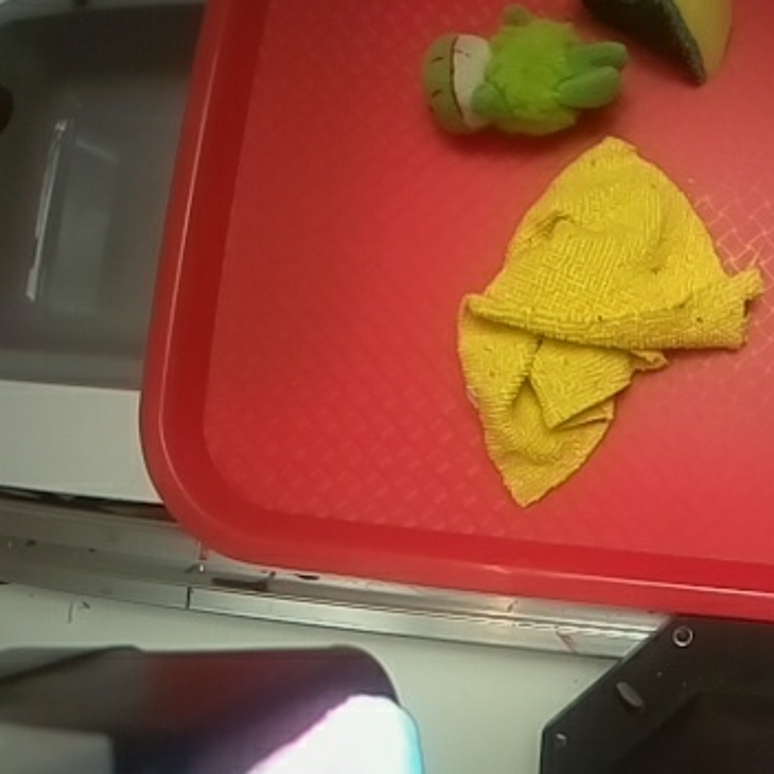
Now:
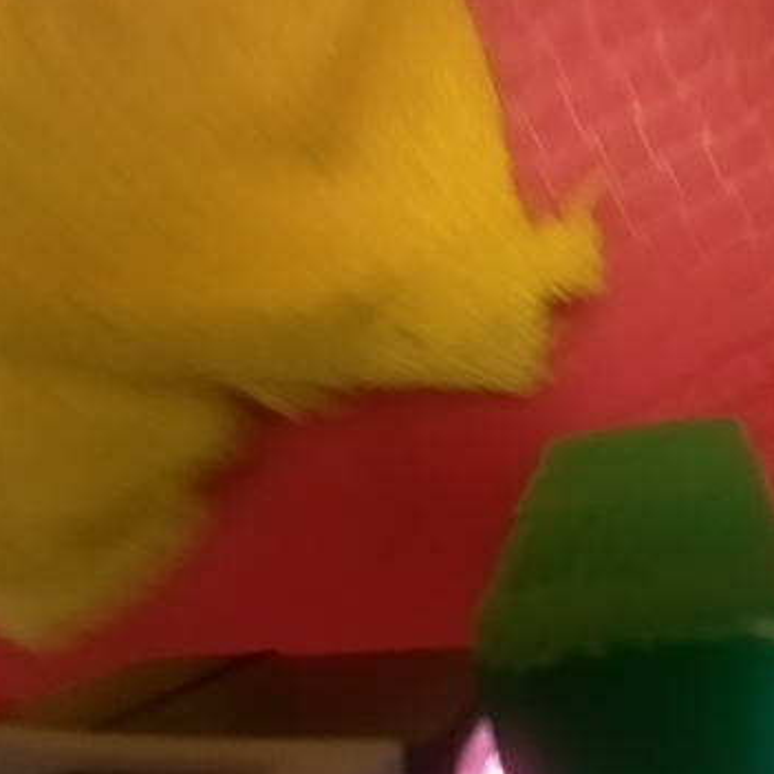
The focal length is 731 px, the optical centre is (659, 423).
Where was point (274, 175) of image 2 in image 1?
[643, 274]
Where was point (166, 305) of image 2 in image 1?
[618, 318]
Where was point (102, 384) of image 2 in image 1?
[591, 356]
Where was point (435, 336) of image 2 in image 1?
[707, 319]
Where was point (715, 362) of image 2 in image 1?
out of view
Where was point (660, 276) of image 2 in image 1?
out of view
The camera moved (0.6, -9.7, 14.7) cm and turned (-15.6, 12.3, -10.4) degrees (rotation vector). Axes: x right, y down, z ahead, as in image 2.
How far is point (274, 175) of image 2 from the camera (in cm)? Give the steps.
Same point in image 1: (643, 274)
Lens distortion: too large to triangulate
Depth ≈ 9.2 cm
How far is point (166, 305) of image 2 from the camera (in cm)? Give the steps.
Same point in image 1: (618, 318)
Lens distortion: too large to triangulate
Depth ≈ 8.6 cm
